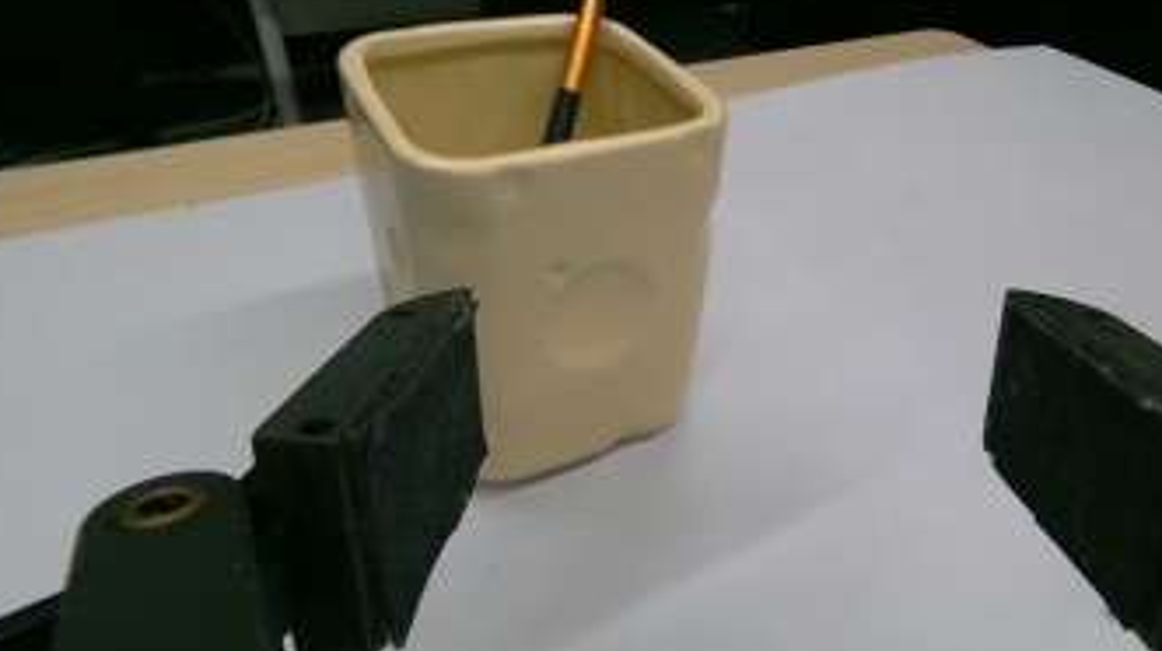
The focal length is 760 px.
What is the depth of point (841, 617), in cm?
20.7
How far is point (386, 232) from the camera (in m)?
0.191
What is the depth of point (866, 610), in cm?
20.9
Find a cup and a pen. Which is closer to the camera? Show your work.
Cup: at (561, 225), depth ≈ 17.3 cm
Pen: at (589, 22), depth ≈ 22.6 cm
Depths: 17.3 < 22.6
Answer: cup
